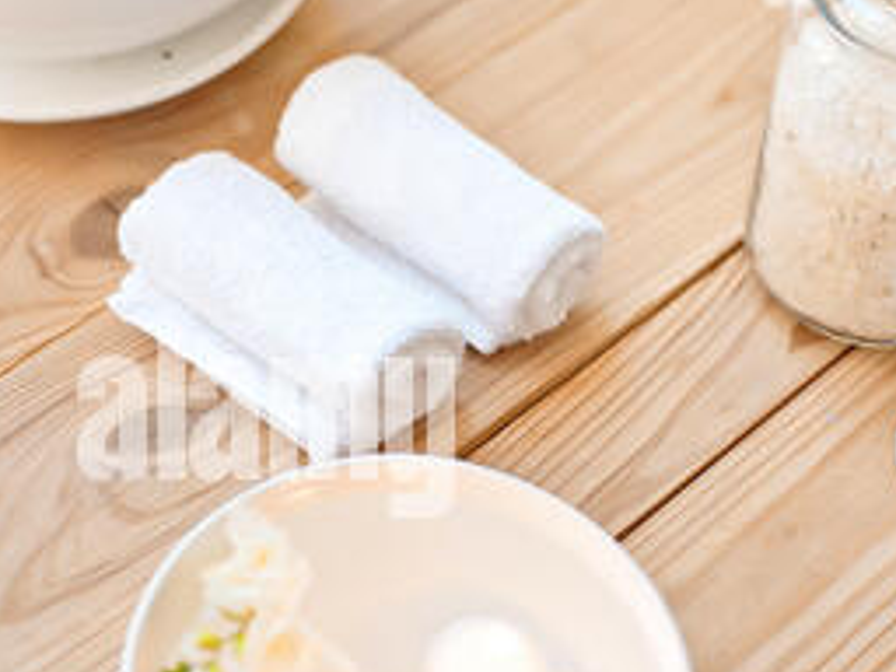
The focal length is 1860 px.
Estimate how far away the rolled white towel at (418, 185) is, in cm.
92.0
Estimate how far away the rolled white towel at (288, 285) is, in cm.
88.8
